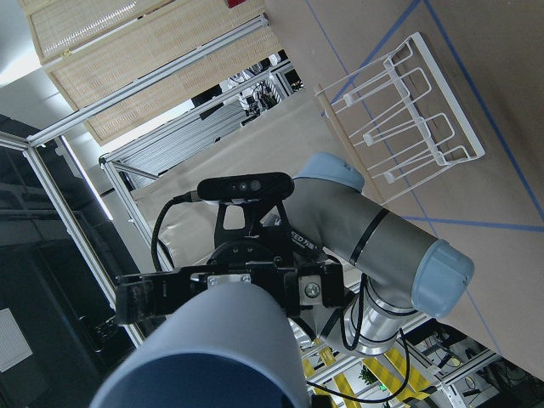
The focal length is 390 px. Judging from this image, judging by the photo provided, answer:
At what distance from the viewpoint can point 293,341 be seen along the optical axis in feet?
0.55

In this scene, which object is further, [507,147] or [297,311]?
[507,147]

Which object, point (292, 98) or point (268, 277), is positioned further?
point (292, 98)

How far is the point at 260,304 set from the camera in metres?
0.17

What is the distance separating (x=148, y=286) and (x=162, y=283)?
0.038 feet

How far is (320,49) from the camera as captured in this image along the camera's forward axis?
3.441 ft

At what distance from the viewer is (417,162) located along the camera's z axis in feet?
2.81

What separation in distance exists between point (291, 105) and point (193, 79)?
465mm

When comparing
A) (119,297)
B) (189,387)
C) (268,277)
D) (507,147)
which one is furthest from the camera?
(507,147)

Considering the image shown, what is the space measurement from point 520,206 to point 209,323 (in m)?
0.63

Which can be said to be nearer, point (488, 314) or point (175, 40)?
point (488, 314)

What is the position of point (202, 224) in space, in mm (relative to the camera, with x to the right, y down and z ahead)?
(-328, 105, 1852)

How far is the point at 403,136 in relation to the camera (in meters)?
0.87

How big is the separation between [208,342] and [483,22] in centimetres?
53.8

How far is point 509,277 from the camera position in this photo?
762 millimetres

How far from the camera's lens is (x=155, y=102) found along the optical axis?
1795 millimetres

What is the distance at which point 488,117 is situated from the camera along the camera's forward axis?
0.58m

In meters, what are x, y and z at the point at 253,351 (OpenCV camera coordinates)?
(-0.006, 0.050, 0.132)

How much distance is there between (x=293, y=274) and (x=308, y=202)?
8.34 inches

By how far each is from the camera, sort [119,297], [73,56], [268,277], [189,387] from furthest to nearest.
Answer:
[73,56] > [268,277] > [119,297] > [189,387]

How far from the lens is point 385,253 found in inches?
16.95

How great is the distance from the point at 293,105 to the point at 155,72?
72.1 cm

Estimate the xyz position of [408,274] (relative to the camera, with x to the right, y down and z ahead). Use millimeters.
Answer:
(147, 77, 422)
